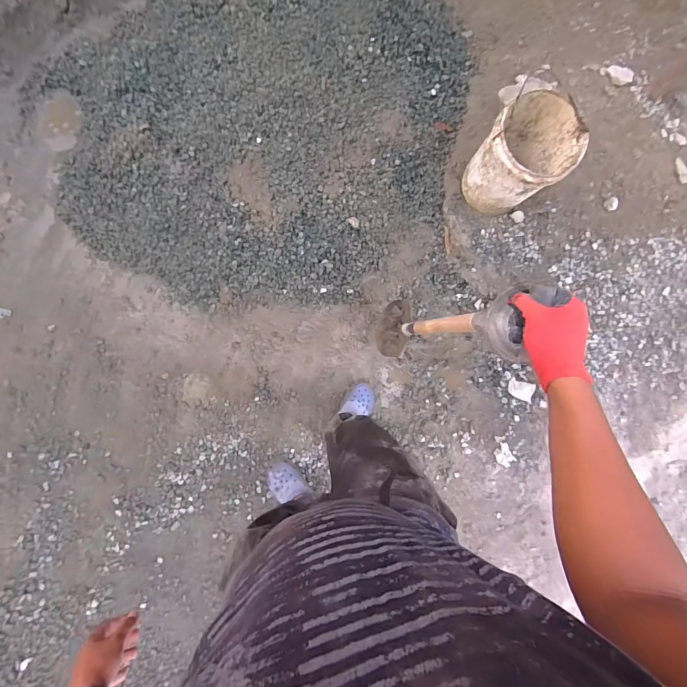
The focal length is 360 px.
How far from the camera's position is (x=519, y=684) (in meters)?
0.184

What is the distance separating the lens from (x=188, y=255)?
1.409 m

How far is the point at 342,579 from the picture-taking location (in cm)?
29.3

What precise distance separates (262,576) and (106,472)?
1.258 metres

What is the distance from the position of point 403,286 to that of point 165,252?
0.982 metres

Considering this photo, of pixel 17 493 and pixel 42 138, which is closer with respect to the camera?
pixel 17 493

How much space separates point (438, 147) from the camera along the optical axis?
1.534m

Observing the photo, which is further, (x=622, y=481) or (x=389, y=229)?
(x=389, y=229)

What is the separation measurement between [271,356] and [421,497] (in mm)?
958

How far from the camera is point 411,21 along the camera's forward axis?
1508 mm

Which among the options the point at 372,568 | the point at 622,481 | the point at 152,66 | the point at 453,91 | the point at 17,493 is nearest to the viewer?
the point at 372,568

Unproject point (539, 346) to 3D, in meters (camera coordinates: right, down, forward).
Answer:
(0.249, 0.004, 0.457)

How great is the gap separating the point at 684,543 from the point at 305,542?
6.449 feet

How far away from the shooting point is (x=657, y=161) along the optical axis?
1.475m

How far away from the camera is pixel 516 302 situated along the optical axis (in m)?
0.480

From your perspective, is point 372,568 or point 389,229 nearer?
point 372,568

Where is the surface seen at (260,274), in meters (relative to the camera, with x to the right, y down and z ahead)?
(-0.332, -0.275, 1.417)

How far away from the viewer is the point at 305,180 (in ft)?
4.546

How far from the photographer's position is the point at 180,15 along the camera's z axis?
1452 millimetres

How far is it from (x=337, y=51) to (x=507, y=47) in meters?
0.783

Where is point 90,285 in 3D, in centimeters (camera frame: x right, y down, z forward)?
(-100.3, -23.1, 140.8)

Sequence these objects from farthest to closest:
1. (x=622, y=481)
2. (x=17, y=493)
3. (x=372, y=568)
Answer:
(x=17, y=493), (x=622, y=481), (x=372, y=568)

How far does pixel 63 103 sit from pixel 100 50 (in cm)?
26.4
